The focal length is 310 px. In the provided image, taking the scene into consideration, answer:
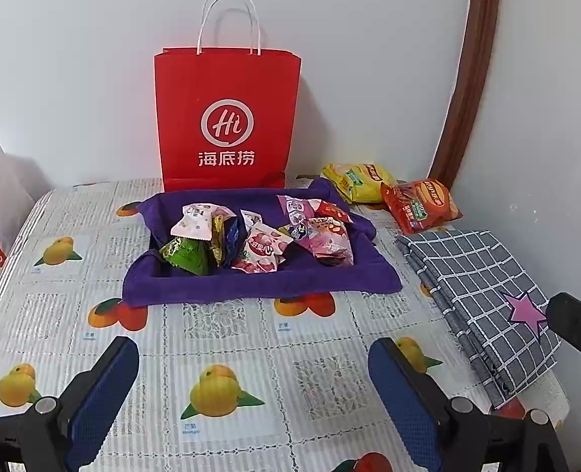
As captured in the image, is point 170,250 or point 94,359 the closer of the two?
point 94,359

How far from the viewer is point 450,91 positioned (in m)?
0.67

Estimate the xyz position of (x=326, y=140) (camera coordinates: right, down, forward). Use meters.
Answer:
(0.085, -0.216, 0.681)

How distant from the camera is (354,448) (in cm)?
26.4

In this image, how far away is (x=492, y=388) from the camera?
0.32 meters

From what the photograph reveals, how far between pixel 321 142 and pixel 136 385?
59.6 centimetres

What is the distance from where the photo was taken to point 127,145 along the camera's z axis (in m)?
0.55

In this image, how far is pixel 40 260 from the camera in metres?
0.38

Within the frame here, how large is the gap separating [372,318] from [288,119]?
13.47 inches

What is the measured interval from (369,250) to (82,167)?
590mm

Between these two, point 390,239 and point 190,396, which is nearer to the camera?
point 190,396

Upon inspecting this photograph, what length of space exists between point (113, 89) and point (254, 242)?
40.8 cm

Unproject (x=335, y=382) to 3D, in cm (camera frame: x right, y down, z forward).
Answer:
(5.5, 16.6, 32.4)

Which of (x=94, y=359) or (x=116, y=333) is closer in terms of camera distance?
(x=94, y=359)

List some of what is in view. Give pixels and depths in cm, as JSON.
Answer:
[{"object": "snacks", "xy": [258, 236], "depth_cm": 43.6}, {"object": "purple cloth", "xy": [258, 285], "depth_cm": 38.9}]

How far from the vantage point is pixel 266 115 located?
484 mm

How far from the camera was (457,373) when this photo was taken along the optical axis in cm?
35.0

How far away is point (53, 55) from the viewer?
0.38 m
